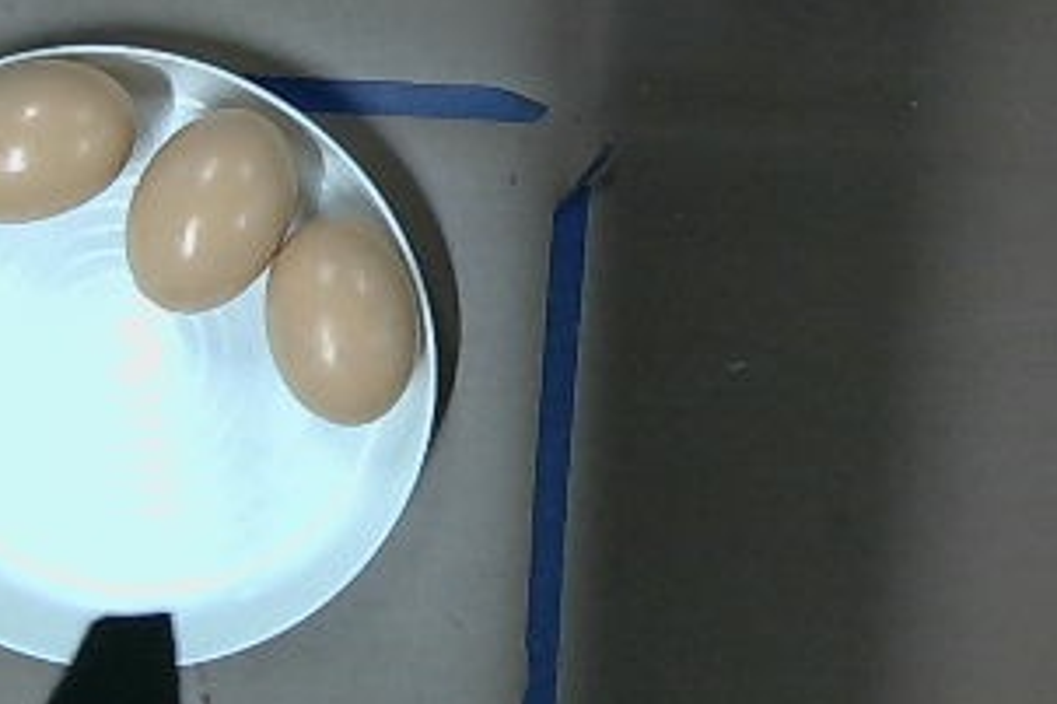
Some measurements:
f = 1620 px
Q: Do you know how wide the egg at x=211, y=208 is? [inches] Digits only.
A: 2.2
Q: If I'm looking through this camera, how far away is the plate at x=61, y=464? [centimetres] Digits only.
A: 47.3
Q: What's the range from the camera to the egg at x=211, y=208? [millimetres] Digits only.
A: 421
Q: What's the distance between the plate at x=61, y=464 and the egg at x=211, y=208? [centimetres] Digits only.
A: 10.7
